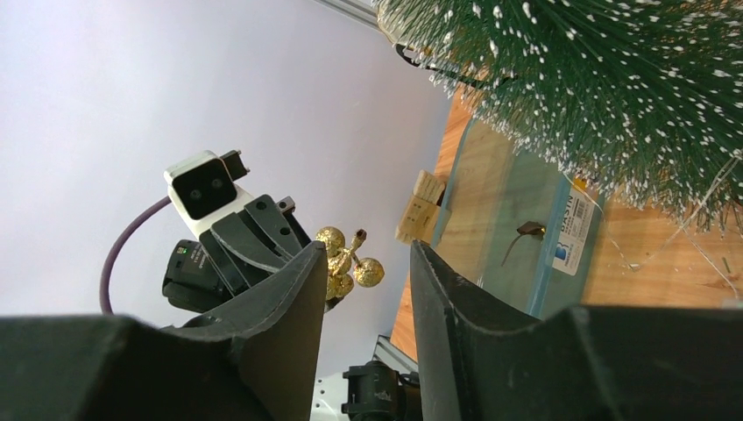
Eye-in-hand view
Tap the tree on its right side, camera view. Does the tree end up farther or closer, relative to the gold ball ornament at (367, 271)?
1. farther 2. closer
2.
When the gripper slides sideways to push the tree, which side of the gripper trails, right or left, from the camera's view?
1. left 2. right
1.
